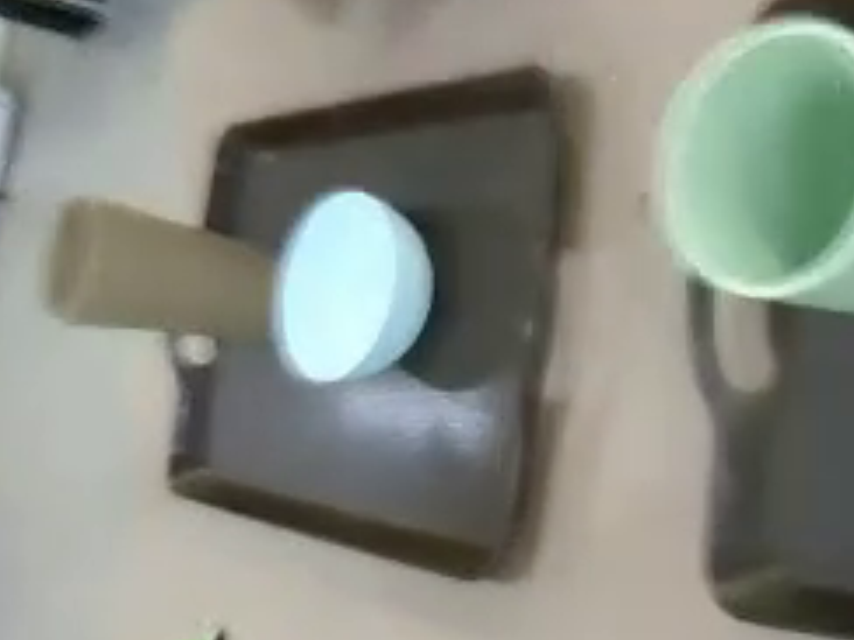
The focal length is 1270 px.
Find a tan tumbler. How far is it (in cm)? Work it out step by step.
Position in the image: (127, 267)
Endpoints: (154, 329), (167, 218)
Size in pixels = √((167 − 154)² + (329 − 218)²) = 112 px
Physical size ≈ 7.2 cm
Depth = focal length × physical size / size in pixels = 1270 × 7.2 / 112 = 81.6 cm
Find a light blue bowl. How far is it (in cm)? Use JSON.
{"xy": [355, 288], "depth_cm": 72.5}
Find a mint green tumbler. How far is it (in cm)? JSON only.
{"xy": [827, 183], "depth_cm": 45.3}
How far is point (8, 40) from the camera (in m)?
4.149
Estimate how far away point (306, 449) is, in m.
0.833
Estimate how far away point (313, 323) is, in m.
0.750
